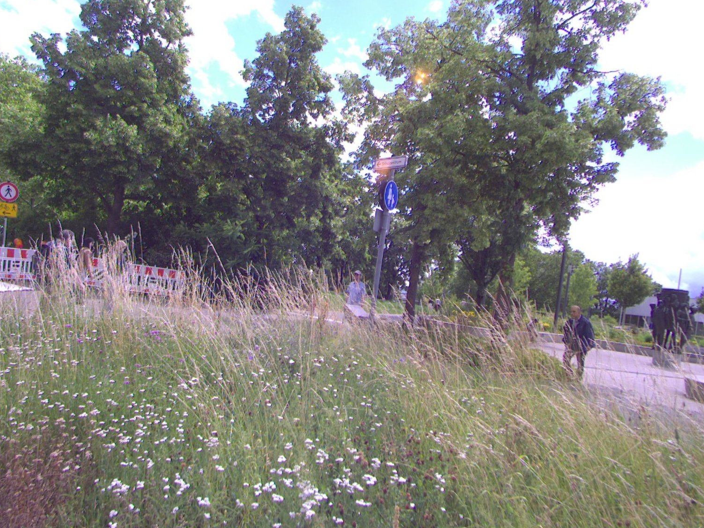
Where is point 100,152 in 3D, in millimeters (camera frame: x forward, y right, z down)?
(15315, -8672, -3674)

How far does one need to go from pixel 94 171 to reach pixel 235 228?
208 inches

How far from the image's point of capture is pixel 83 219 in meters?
20.0

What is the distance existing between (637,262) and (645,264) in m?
0.72

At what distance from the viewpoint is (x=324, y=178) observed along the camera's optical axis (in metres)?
20.3

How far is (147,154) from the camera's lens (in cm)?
1586

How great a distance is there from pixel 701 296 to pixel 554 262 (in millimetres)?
39618

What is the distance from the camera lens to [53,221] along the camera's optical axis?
61.0 feet

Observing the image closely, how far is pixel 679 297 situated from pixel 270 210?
18.3 metres

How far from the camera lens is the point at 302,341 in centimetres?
555

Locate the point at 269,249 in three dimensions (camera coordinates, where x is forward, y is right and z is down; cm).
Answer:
(1760, -322, -54)

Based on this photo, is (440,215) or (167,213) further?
(167,213)

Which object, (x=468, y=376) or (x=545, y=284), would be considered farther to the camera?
(x=545, y=284)

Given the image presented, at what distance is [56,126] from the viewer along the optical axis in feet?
52.7

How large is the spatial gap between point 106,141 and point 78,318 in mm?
11066

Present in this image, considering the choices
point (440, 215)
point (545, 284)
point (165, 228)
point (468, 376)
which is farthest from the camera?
point (545, 284)

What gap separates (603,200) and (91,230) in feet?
81.7

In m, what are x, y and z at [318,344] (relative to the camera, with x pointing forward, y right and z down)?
(5.30, -0.40, 0.90)

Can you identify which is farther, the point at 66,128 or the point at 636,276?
the point at 636,276

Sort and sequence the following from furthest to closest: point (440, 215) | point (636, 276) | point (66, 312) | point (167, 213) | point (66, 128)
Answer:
point (636, 276)
point (167, 213)
point (66, 128)
point (440, 215)
point (66, 312)

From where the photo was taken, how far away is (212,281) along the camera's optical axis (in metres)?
16.7

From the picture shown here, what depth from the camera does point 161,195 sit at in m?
16.6

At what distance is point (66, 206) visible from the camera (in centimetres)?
2000
